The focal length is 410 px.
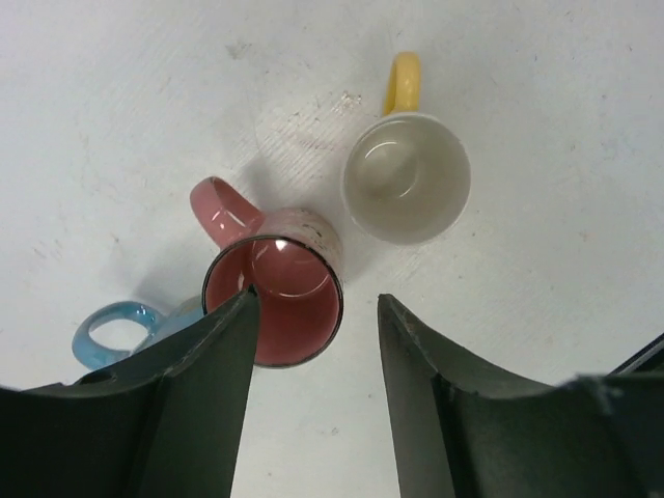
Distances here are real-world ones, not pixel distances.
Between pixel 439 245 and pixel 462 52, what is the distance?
15.4 cm

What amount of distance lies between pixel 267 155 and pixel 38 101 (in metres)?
0.192

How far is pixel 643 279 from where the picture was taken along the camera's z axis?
1.169 feet

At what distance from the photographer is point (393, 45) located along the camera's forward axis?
31.4cm

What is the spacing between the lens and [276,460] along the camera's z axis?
415 mm

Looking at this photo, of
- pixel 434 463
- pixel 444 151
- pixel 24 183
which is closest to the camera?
pixel 434 463

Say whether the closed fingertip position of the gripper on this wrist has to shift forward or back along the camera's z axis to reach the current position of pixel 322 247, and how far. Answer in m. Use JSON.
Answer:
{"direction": "forward", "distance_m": 0.107}

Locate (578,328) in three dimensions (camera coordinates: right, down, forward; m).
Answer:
(0.227, 0.068, 0.369)

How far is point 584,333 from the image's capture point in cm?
37.0

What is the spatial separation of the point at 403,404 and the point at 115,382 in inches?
2.49

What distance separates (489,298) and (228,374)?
0.308 metres

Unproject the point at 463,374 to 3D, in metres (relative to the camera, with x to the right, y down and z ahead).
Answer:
(0.025, 0.022, 0.076)

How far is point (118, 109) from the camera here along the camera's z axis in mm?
331

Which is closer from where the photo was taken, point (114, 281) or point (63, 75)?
point (63, 75)

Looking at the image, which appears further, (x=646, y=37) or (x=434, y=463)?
(x=646, y=37)

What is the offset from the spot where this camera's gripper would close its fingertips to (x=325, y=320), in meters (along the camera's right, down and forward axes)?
(0.002, 0.028, 0.129)

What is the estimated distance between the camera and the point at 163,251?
14.20 inches

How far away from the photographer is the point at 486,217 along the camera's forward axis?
1.134 feet

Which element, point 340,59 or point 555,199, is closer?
point 340,59

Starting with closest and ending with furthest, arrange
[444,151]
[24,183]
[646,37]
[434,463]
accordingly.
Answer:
1. [434,463]
2. [444,151]
3. [646,37]
4. [24,183]

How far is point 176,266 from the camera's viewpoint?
364 millimetres

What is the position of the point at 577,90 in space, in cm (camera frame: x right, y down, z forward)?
(19.5, -12.9, 31.8)

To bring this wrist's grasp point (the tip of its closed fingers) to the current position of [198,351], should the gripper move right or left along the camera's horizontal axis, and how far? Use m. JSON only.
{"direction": "left", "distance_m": 0.024}

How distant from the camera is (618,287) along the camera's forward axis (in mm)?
359

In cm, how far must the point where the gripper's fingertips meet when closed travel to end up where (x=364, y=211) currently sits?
13.9

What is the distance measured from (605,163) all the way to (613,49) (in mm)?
86

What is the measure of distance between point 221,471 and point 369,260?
0.269 meters
